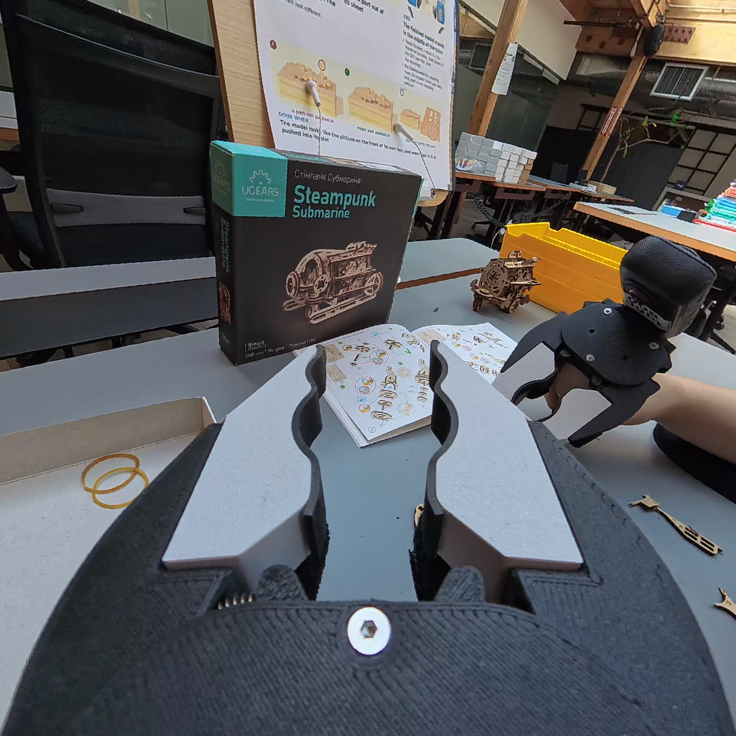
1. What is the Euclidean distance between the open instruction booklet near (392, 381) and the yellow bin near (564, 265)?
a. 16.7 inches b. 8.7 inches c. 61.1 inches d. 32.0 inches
a
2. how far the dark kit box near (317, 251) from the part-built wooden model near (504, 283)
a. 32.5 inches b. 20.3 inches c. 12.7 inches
c
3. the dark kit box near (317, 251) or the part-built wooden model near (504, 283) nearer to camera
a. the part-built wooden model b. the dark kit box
b
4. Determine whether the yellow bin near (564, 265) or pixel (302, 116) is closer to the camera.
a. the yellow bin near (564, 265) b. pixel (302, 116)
b
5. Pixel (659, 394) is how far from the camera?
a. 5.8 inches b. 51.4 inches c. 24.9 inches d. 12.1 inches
d
